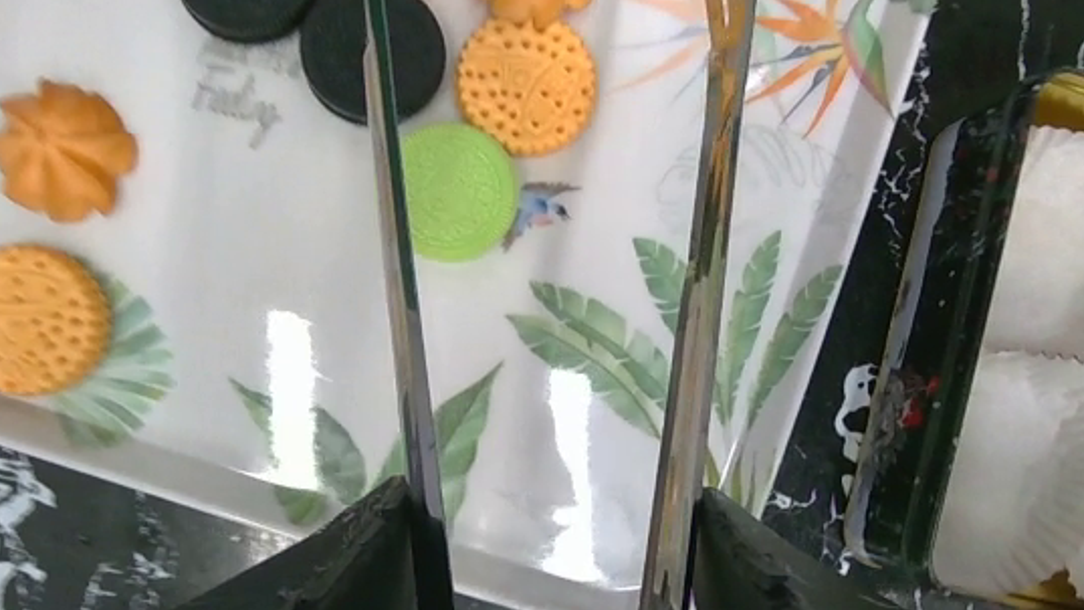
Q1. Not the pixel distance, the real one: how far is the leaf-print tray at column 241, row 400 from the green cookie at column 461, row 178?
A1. 10.4 centimetres

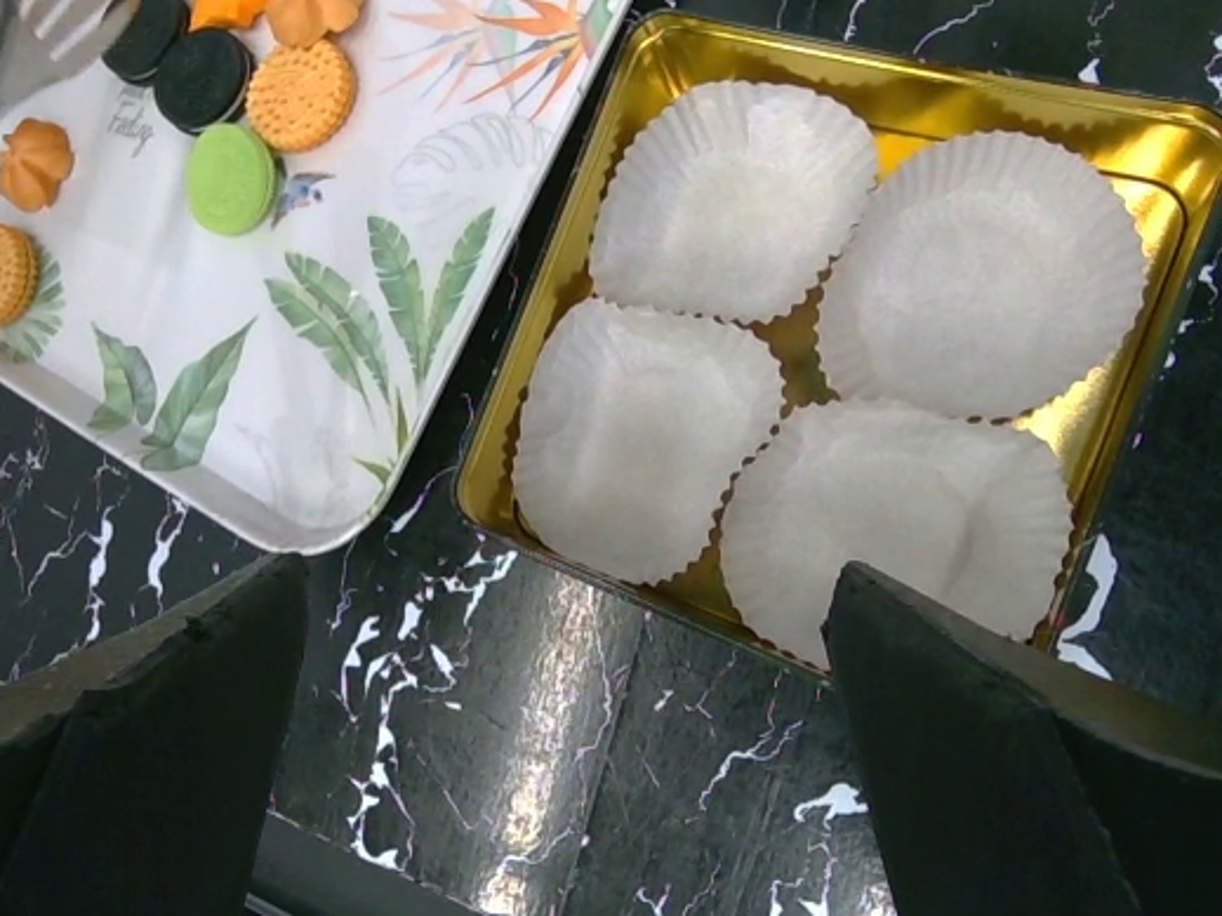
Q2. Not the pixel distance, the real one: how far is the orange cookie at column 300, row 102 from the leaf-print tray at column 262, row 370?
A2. 10.9 centimetres

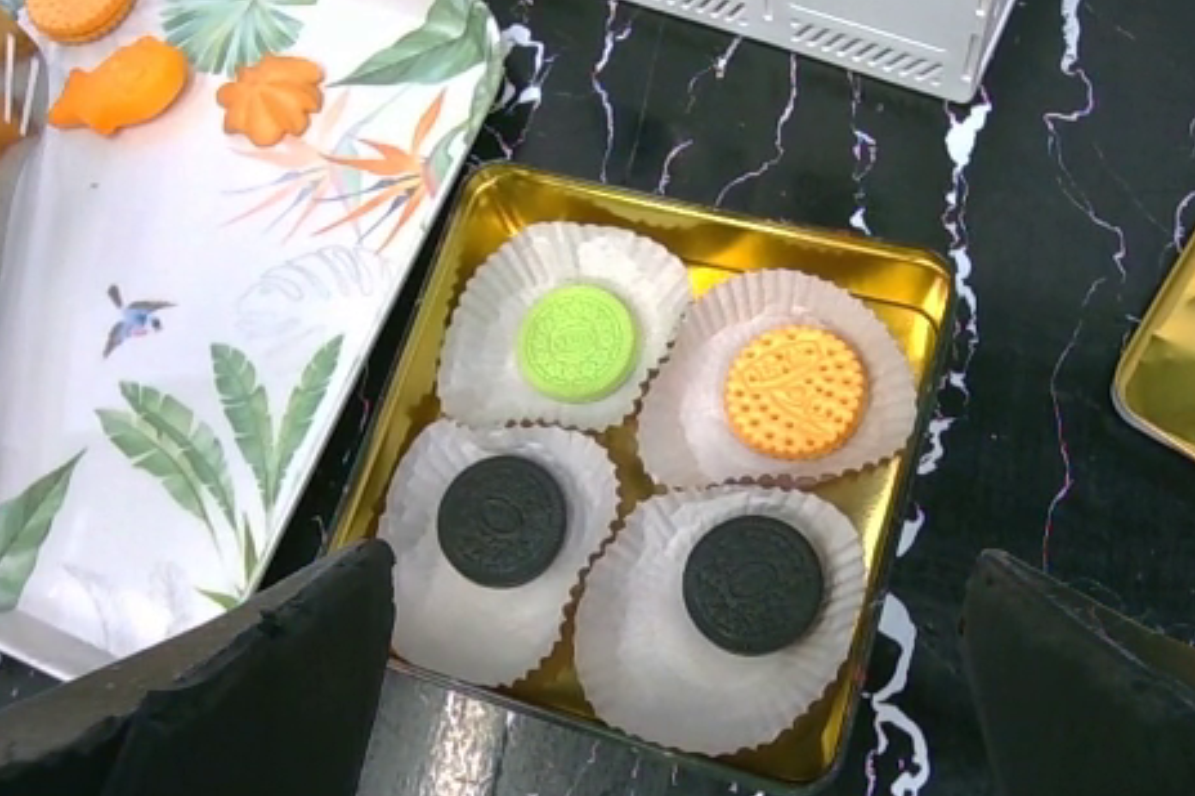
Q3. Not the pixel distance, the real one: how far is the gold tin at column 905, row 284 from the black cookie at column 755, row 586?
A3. 11.1 centimetres

